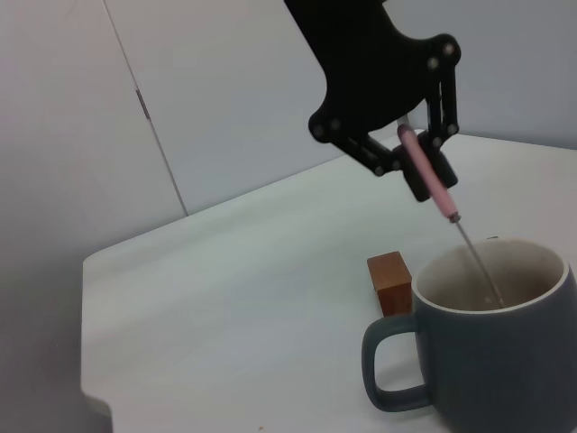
Input: Calculate the distance from the spot at (x=235, y=42) to the spot at (x=543, y=218). Report lengths in centimetres. Just the number.
Output: 53.0
Input: Estimate the camera's range to the spot at (x=466, y=153). Report lengths in centimetres. Just the number.
Output: 78.0
Input: Give the pixel coordinates of the cup. Not visible? Then just say "None".
Output: (x=490, y=346)
